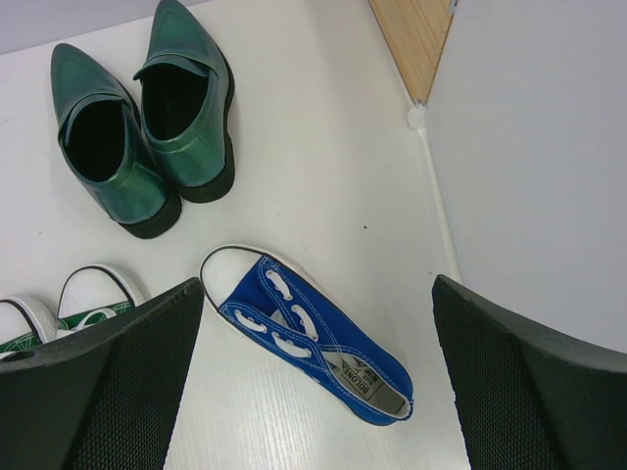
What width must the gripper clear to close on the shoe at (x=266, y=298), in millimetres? 70 millimetres
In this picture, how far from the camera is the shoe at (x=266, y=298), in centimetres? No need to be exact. 38 centimetres
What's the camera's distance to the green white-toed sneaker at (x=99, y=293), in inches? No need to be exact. 15 inches
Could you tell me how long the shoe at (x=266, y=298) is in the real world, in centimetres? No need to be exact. 24 centimetres
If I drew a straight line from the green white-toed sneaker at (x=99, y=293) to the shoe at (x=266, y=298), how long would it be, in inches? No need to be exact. 7 inches
